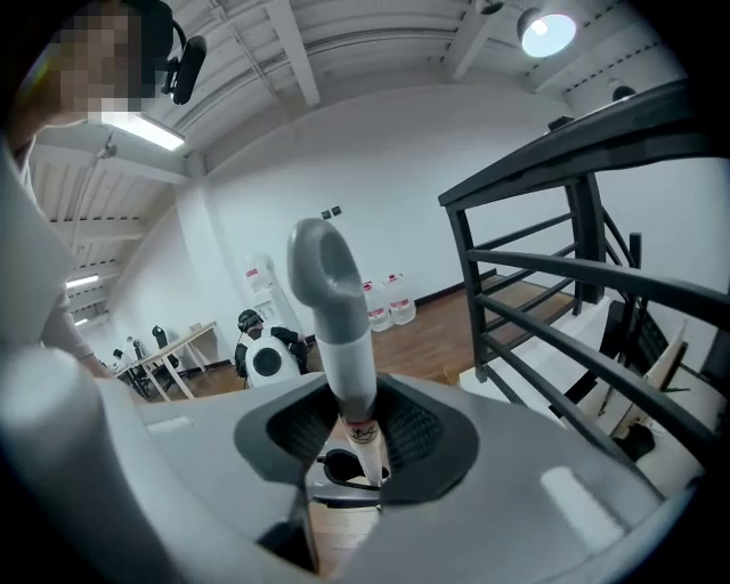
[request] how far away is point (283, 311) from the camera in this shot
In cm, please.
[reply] 191.7 cm
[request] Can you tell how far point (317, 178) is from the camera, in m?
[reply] 1.707 m
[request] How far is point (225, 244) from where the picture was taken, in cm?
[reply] 184.6 cm
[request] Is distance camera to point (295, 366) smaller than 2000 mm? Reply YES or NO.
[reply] YES
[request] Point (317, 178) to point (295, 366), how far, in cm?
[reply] 187.9 cm
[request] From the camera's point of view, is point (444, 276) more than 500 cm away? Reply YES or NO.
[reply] NO
